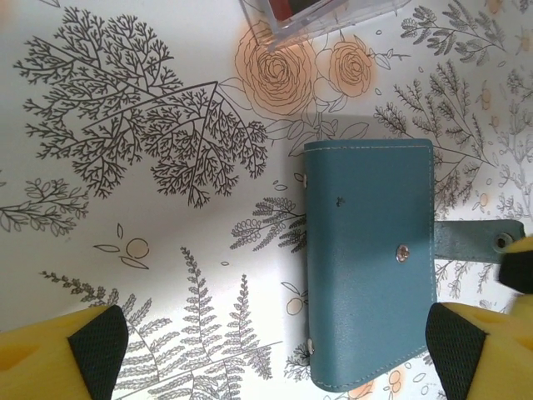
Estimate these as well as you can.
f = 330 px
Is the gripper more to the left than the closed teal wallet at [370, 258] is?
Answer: Yep.
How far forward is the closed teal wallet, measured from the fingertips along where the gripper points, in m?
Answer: 0.044 m.
